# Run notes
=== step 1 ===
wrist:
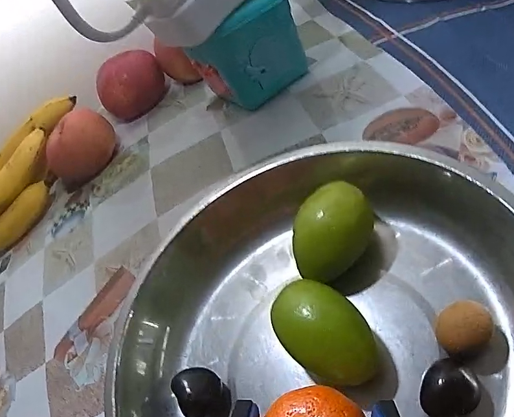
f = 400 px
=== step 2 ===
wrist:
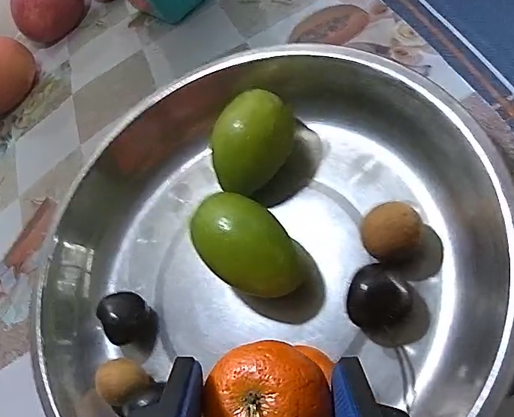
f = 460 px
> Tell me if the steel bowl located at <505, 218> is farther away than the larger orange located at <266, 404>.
yes
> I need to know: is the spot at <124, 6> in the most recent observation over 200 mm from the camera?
yes
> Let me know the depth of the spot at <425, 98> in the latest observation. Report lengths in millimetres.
~186 mm
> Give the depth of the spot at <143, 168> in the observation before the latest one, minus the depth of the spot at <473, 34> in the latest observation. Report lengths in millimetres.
113 mm
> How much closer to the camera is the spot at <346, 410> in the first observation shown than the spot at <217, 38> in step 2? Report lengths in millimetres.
199 mm
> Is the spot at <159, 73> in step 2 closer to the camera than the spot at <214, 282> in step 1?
no
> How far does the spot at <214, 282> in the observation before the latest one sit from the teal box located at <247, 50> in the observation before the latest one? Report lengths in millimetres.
~174 mm
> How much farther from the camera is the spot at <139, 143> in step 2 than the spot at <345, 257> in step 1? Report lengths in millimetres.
64 mm
